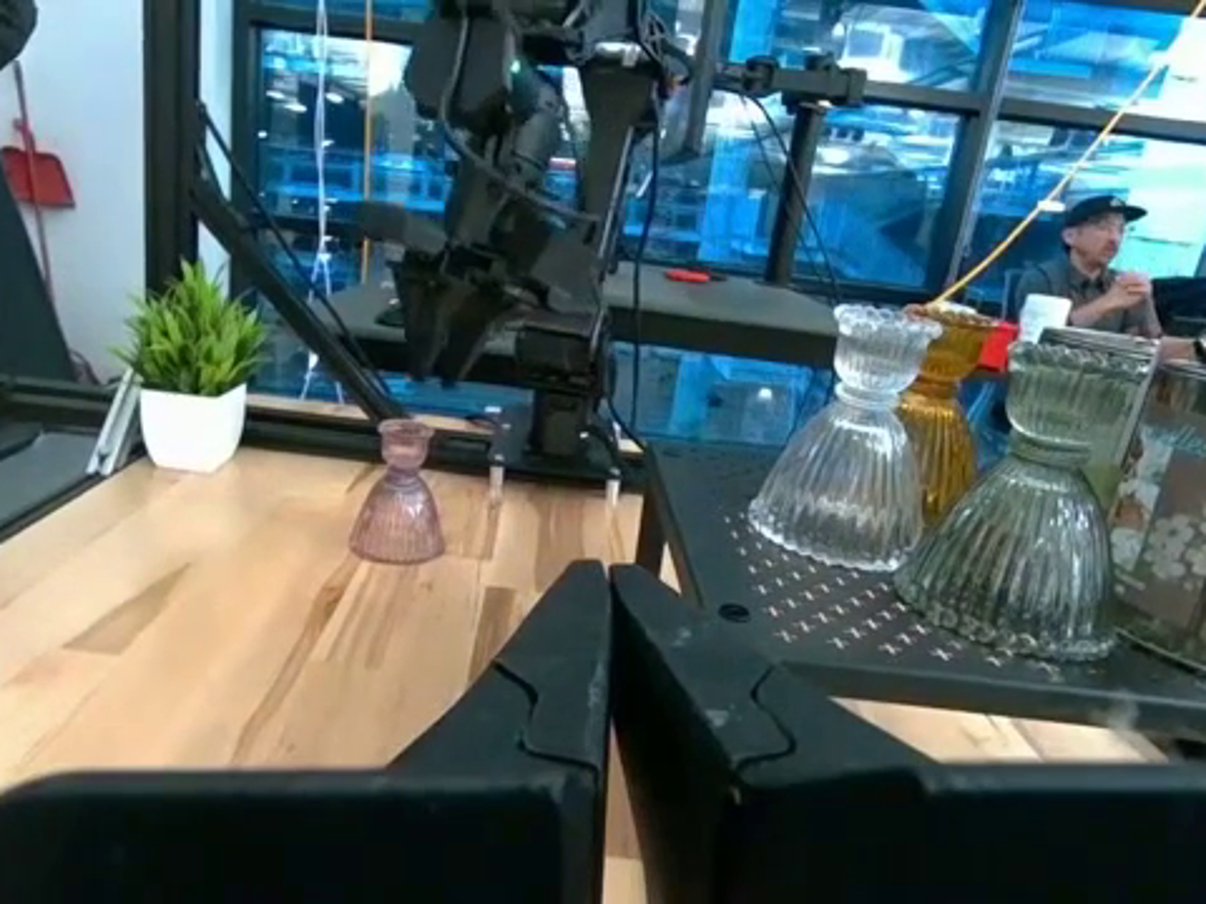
> Not the length, the width: how wide is the small plant at (192, 327)?
Maybe 100 mm.
> Would you say the black tray at (817, 613) or the small plant at (192, 327) is farther from the camera?
The small plant is further.
